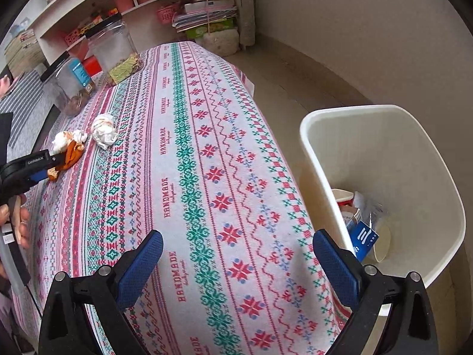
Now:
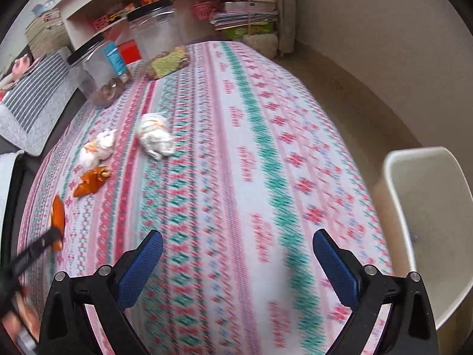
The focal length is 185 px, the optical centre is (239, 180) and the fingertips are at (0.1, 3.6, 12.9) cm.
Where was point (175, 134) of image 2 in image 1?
[119, 128]
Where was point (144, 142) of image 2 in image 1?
[95, 137]
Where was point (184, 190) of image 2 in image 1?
[119, 169]
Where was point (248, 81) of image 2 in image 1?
[182, 75]
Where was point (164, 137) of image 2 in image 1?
[107, 130]
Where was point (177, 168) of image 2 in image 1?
[117, 153]
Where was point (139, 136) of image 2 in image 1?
[92, 133]
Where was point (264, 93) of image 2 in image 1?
[193, 82]
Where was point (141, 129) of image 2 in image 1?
[93, 127]
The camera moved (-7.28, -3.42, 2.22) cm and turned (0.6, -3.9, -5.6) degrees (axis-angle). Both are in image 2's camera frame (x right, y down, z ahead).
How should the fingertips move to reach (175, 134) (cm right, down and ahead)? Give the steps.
Match in image 1: (119, 128)
Lens distortion: too large to triangulate
Depth ≈ 21.1 cm
Right of the camera ≈ -7.8 cm
Down from the camera ≈ -5.6 cm
Offset = (right, down, depth) − fingertips = (-7.8, -5.6, 21.1) − (0.1, 3.6, 12.9) = (-7.9, -9.2, 8.2) cm
Is that point where the fingertips would close? no
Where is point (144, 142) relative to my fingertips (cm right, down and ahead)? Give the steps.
Match in image 1: (95, 137)
Lens distortion: too large to triangulate
Depth ≈ 18.2 cm
Right of the camera ≈ -10.5 cm
Down from the camera ≈ -4.3 cm
Offset = (right, down, depth) − fingertips = (-10.5, -4.3, 18.2) − (0.1, 3.6, 12.9) = (-10.6, -7.9, 5.3) cm
Is that point where the fingertips would close? no
